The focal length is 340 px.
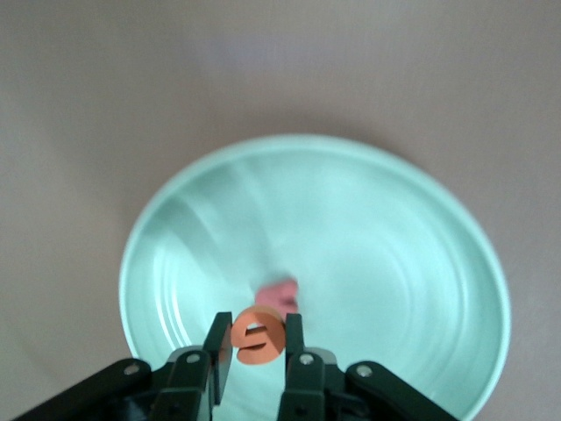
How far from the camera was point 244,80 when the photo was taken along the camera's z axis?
0.167 m

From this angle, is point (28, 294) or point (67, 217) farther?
point (28, 294)

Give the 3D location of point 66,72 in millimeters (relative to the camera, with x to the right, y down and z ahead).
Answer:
(-116, -75, 180)

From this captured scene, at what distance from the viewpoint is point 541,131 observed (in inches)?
6.09

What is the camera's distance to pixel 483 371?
0.549ft

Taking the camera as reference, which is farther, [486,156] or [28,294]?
[28,294]

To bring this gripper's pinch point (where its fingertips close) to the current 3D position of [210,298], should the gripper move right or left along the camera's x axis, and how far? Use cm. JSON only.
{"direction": "left", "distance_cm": 3.1}

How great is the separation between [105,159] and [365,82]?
146 millimetres

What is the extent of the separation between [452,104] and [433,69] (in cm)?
1.9

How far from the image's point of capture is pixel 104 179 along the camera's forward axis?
0.637ft

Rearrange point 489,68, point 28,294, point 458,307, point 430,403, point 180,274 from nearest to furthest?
point 430,403, point 489,68, point 458,307, point 180,274, point 28,294

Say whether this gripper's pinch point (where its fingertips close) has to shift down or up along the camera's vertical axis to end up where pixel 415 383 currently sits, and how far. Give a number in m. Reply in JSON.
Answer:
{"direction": "down", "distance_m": 0.038}

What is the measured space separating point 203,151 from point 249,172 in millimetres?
32

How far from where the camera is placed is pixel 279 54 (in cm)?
16.2

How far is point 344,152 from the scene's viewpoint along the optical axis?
0.149 m

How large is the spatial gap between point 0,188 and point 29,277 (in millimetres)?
61

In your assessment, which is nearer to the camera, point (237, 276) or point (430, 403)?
point (430, 403)

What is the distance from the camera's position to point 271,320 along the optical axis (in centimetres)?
15.5

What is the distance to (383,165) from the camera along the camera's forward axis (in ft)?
0.489

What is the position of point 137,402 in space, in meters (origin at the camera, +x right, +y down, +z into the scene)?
(-0.045, 0.059, 0.104)

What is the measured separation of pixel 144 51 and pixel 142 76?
0.040 feet

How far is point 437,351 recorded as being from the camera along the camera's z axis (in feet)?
0.605

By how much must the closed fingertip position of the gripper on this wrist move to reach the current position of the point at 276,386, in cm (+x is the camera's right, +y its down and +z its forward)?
(0.7, 5.0, 4.8)

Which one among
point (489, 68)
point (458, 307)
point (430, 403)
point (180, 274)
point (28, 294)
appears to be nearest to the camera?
point (430, 403)

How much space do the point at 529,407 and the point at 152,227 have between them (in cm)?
23.7

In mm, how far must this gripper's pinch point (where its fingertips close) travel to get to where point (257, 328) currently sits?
8

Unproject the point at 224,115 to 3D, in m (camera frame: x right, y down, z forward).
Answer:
(-0.030, -0.049, 0.174)
